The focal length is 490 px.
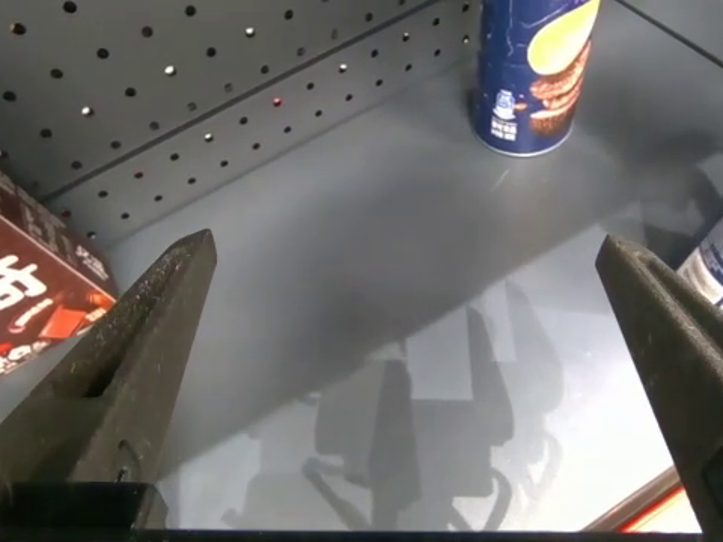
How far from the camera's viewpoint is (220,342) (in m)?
0.285

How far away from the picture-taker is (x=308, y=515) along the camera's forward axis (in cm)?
23.4

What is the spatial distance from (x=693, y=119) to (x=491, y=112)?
0.464 ft

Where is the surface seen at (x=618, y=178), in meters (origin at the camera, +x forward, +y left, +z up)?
(0.307, -0.158, 0.057)

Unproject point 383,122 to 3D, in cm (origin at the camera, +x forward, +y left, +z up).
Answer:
(35.3, -1.6, 10.4)

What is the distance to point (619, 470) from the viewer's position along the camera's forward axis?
0.226 m

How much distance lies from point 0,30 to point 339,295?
0.199m

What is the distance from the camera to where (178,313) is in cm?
10.1

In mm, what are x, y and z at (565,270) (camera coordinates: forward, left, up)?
(280, -115, 0)

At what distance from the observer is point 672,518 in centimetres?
21.2

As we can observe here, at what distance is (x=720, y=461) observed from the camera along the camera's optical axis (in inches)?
3.20

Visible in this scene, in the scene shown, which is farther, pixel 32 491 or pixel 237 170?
pixel 237 170

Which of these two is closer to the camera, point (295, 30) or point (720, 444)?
point (720, 444)

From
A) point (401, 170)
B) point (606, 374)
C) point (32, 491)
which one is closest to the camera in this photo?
point (32, 491)

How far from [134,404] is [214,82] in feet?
0.808

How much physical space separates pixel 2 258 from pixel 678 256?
34.7 cm

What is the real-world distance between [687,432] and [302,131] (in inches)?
11.81

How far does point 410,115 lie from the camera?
13.89 inches

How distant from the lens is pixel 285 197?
0.331m

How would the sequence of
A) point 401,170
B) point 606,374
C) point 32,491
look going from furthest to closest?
point 401,170
point 606,374
point 32,491

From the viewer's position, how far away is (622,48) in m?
0.364

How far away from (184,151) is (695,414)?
295 mm
